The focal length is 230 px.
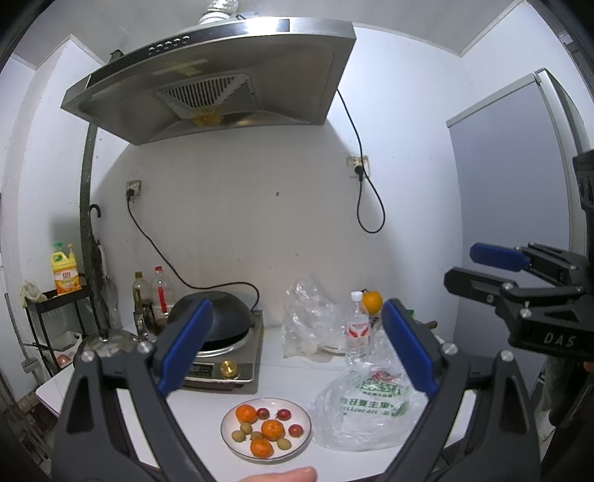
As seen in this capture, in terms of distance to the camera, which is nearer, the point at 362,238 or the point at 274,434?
the point at 274,434

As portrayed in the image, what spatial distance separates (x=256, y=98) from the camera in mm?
705

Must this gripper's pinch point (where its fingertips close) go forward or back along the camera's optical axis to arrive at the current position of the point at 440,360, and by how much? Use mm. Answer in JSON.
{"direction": "back", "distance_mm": 66}

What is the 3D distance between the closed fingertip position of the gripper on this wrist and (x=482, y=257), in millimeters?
166

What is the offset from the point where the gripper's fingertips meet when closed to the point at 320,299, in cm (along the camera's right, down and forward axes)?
(8.3, 16.3, 60.6)

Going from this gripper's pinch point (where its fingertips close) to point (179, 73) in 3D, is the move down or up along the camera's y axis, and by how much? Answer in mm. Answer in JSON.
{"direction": "up", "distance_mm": 506}

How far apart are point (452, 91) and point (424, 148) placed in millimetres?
519

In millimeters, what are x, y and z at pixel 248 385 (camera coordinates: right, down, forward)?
(-124, 387, 506)

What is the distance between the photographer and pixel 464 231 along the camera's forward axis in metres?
0.683

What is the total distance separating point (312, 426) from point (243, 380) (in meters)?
0.191

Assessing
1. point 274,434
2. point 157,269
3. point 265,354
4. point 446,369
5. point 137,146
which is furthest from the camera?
point 137,146

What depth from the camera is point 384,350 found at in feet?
1.654

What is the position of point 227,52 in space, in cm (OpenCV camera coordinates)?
(-16.4, -45.6, 39.6)

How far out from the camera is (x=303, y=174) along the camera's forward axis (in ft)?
2.854

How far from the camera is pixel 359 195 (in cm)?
88.0

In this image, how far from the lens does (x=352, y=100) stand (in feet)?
2.810

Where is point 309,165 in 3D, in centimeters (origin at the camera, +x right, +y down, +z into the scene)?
(5.6, -29.4, 86.9)

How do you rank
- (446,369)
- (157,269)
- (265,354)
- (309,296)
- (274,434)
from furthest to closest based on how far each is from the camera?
(157,269) → (265,354) → (309,296) → (274,434) → (446,369)

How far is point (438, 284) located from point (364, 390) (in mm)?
701

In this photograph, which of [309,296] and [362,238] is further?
[362,238]

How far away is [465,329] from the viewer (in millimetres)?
659

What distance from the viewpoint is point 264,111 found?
0.813m

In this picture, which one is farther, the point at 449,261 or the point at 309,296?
the point at 449,261

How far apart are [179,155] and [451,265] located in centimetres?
135.5

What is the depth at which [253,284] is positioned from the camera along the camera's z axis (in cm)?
88.5

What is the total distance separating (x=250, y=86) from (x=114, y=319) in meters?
1.192

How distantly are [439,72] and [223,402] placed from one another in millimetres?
1749
